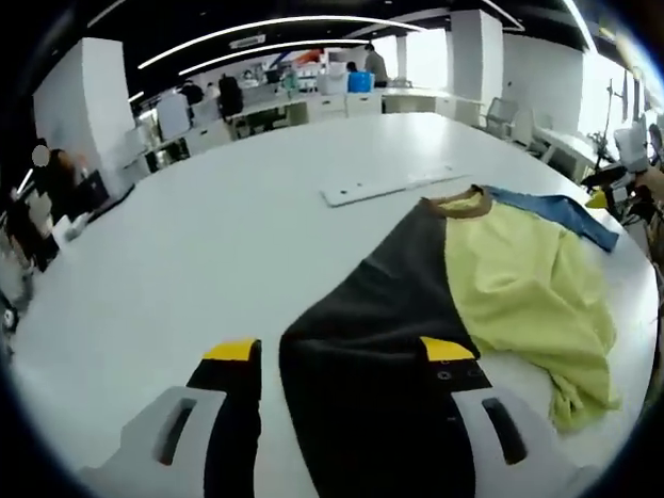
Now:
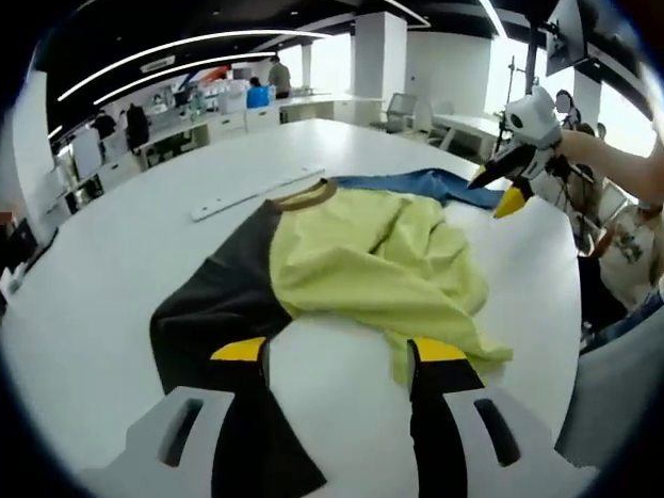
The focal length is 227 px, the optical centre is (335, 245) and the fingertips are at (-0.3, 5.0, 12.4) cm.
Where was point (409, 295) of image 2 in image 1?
[581, 342]
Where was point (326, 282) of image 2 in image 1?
[518, 319]
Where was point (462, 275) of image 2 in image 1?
[599, 321]
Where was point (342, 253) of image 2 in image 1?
[535, 287]
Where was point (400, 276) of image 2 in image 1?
[572, 320]
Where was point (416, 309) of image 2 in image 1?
[582, 356]
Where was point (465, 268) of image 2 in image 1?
[602, 314]
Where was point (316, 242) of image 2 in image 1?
[492, 264]
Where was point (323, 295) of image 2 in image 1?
[520, 336]
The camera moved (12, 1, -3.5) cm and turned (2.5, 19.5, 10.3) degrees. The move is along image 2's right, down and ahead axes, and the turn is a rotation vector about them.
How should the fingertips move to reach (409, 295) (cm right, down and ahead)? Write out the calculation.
In image 1: (581, 342)
Lens distortion: too large to triangulate
Depth by eye ≈ 19.0 cm
Right of the camera ≈ 6.6 cm
Down from the camera ≈ 4.5 cm
Offset = (right, down, depth) - fingertips = (6.6, 4.5, 19.0) - (-0.3, 5.0, 12.4) = (6.9, -0.5, 6.6) cm
Would closing now pinch that exact spot? no
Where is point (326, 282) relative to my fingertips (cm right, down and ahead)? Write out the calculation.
In image 1: (518, 319)
Lens distortion: too large to triangulate
Depth by eye ≈ 21.9 cm
Right of the camera = (x - centre x) × depth / focal length = (326 - 335) × 21.9 / 227 = -0.9 cm
Down from the camera = (y - centre y) × depth / focal length = (282 - 245) × 21.9 / 227 = 3.6 cm
Offset = (right, down, depth) - fingertips = (-0.9, 3.6, 21.9) - (-0.3, 5.0, 12.4) = (-0.6, -1.4, 9.5) cm
Would closing now pinch that exact spot? no
